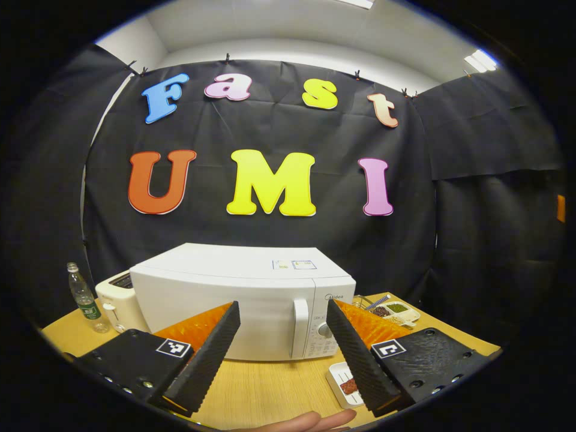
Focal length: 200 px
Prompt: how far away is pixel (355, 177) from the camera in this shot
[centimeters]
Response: 77.9 centimeters.

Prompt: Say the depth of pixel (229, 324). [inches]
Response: It's about 4.5 inches away.

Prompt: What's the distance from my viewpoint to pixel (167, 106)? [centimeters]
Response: The depth is 62.2 centimeters.

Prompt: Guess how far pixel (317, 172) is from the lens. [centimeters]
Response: Roughly 75.9 centimeters.

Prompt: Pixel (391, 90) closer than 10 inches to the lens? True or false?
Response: false

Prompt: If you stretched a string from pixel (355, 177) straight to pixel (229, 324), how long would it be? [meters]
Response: Close to 0.795 meters.

